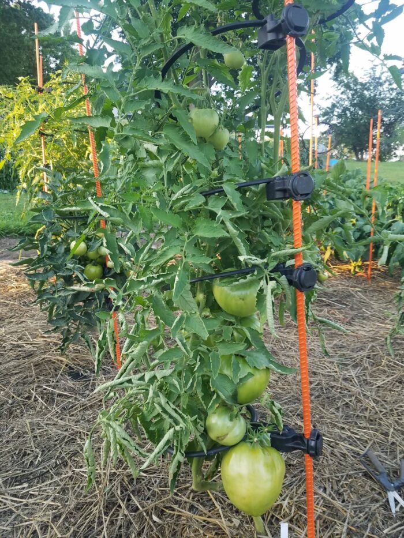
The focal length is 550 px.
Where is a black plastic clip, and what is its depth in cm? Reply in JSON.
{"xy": [296, 441], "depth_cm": 104.4}
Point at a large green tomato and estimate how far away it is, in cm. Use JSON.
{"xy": [253, 477], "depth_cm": 99.0}
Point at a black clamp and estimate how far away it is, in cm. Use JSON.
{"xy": [278, 186], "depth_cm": 91.3}
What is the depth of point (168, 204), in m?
0.94
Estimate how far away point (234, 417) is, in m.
1.01
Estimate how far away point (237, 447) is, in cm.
103.2
